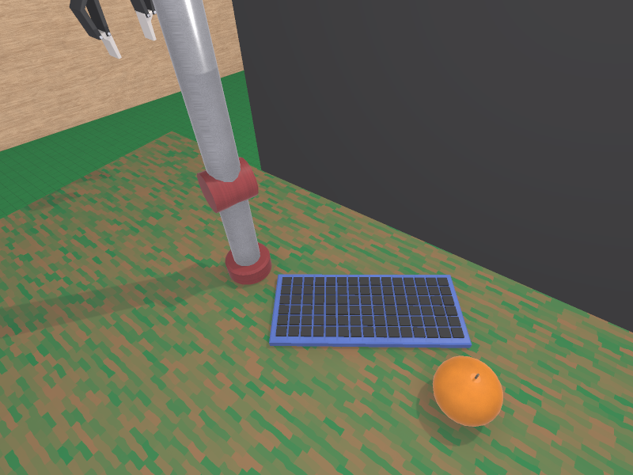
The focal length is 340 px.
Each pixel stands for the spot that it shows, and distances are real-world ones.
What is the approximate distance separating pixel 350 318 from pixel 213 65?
39.1 cm

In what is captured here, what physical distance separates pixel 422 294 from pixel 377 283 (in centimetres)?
7.5

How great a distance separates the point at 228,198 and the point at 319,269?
0.23 meters

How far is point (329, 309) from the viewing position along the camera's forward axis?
1.796 ft

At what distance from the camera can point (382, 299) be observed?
1.842 ft

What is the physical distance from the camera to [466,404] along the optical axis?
39.9 cm

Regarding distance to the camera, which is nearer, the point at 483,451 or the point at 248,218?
the point at 483,451

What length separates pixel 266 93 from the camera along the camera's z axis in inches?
45.14

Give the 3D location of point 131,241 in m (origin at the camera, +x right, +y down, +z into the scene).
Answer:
(-0.373, 0.009, 0.691)

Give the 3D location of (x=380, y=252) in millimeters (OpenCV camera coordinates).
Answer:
(123, 28, 652)

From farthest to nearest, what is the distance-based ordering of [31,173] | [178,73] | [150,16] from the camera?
[31,173]
[150,16]
[178,73]

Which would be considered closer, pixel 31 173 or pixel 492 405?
pixel 492 405

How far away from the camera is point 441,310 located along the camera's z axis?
540mm

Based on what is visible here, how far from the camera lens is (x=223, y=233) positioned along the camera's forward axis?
701 millimetres

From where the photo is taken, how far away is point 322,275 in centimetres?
60.0

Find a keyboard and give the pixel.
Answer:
[368,311]

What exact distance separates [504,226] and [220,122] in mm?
805

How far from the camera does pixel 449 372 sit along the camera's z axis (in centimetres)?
42.3
